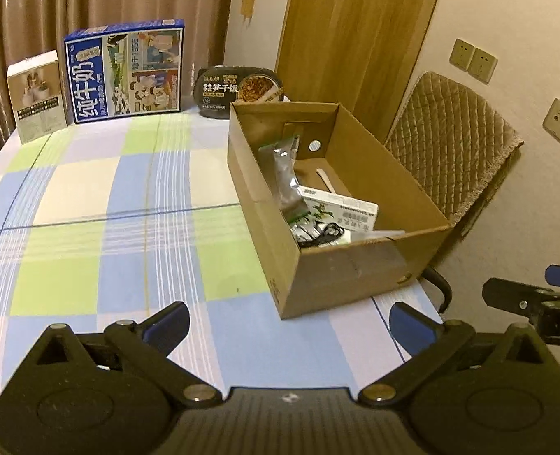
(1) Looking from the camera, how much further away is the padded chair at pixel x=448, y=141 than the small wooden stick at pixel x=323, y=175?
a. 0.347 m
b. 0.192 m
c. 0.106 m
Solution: b. 0.192 m
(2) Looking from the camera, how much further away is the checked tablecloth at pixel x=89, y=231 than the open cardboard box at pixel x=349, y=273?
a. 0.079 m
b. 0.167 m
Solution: a. 0.079 m
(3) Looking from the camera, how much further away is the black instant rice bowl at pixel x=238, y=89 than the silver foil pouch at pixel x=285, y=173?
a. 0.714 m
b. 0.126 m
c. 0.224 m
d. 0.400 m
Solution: c. 0.224 m
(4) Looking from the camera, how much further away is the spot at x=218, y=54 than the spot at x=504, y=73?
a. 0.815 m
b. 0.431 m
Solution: a. 0.815 m
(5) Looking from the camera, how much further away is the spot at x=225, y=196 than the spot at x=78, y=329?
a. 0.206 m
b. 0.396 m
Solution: a. 0.206 m
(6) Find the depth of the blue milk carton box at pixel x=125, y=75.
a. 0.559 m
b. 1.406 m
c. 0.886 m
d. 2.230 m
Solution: a. 0.559 m
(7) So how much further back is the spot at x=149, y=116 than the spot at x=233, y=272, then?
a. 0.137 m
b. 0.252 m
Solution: b. 0.252 m
